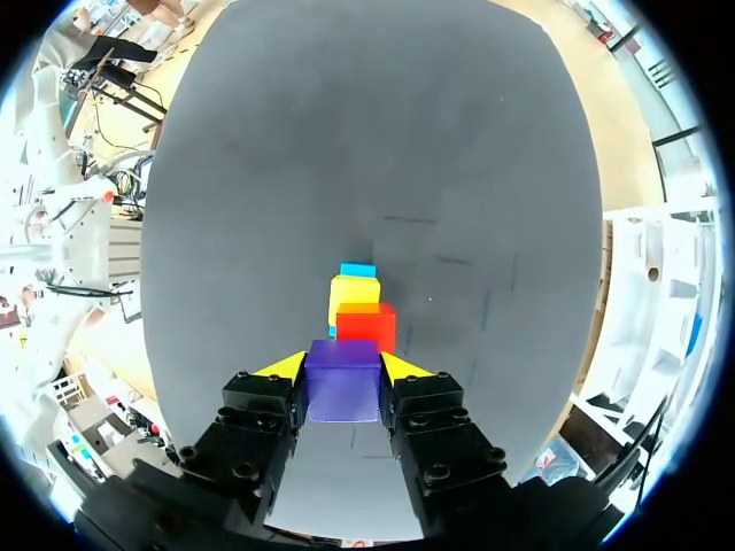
sensor-to-point (x=479, y=121) distance ... 215 millimeters
point (x=196, y=115) range from camera ... 242 millimeters
measured distance point (x=384, y=145) to point (x=196, y=115) ... 270 millimeters
point (x=147, y=264) depth (from camera) ... 261 millimeters
point (x=479, y=121) to point (x=432, y=96) dist ... 61 millimeters
